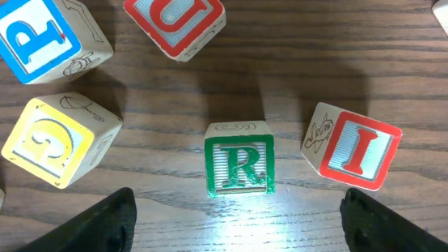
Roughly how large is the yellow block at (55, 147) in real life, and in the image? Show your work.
Actual size ≈ 3.0 cm
Opposite edges: (15, 125), (81, 161)
Apparent size = sqrt((81 - 15)^2 + (161 - 125)^2) = 75 px
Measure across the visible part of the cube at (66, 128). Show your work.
Actual size ≈ 4.0 cm
Opposite edges: (39, 177), (84, 97)
Apparent size = sqrt((84 - 39)^2 + (177 - 97)^2) = 92 px
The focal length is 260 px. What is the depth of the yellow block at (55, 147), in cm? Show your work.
Depth = focal length * actual size / apparent size = 260 * 3.0 / 75 = 10.4 cm
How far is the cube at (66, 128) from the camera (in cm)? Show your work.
Depth = focal length * actual size / apparent size = 260 * 4.0 / 92 = 11.3 cm
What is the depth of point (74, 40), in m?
0.103
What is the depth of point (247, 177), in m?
0.111
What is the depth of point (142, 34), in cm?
13.2
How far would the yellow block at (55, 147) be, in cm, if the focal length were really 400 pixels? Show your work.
Depth = focal length * actual size / apparent size = 400 * 3.0 / 75 = 16.0 cm
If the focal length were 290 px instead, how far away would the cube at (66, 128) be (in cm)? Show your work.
Depth = focal length * actual size / apparent size = 290 * 4.0 / 92 = 12.6 cm
